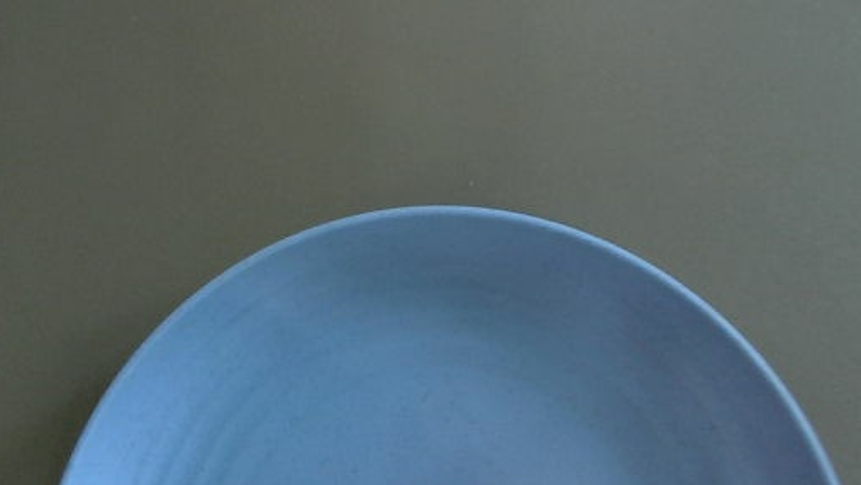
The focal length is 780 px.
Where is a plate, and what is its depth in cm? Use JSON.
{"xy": [395, 356], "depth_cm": 24.6}
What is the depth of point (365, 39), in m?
0.274
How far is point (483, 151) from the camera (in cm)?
26.3
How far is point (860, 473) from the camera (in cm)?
23.7
